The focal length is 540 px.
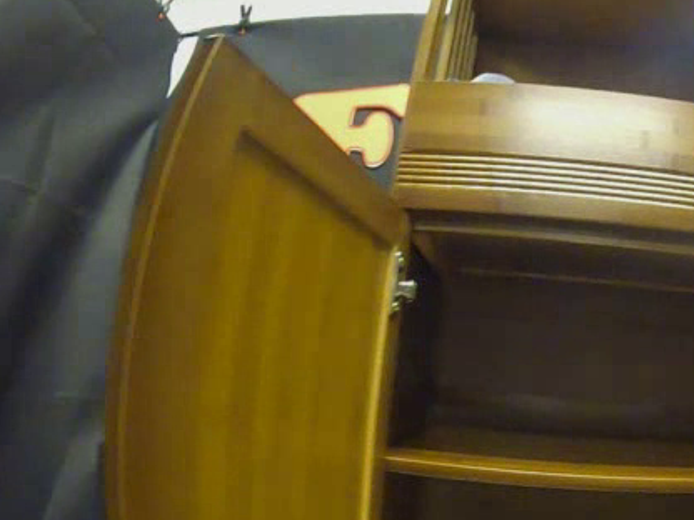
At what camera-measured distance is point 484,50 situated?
896 mm

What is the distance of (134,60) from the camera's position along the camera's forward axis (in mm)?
1033

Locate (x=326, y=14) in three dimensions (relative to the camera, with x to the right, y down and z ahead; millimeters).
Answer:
(-101, -808, 1405)

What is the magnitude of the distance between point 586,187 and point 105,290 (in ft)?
2.848

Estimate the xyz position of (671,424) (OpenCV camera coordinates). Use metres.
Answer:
(0.449, 0.256, 0.612)

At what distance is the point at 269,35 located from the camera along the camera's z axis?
122.9cm

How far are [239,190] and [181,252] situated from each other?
4.9cm

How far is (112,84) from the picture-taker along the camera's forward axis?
97.6cm

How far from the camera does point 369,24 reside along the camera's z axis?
1.174 m

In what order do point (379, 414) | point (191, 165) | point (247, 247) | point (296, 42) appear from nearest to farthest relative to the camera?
1. point (191, 165)
2. point (247, 247)
3. point (379, 414)
4. point (296, 42)

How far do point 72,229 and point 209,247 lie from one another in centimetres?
82.1

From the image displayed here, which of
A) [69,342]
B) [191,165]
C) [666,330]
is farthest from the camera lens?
[69,342]

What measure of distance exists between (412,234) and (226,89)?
30.1 cm

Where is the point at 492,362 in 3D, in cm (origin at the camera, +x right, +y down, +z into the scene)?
(20.2, 16.2, 71.2)

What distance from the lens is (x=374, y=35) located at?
115.4 cm

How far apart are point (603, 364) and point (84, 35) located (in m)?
1.130

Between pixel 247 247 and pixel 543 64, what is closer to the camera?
pixel 247 247

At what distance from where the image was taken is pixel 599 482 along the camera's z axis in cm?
35.4

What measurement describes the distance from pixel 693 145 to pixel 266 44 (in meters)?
1.080

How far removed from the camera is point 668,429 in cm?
61.2

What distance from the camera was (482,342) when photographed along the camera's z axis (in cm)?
72.2

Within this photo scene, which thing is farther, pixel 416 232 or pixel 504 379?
pixel 504 379

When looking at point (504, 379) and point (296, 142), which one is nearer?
point (296, 142)
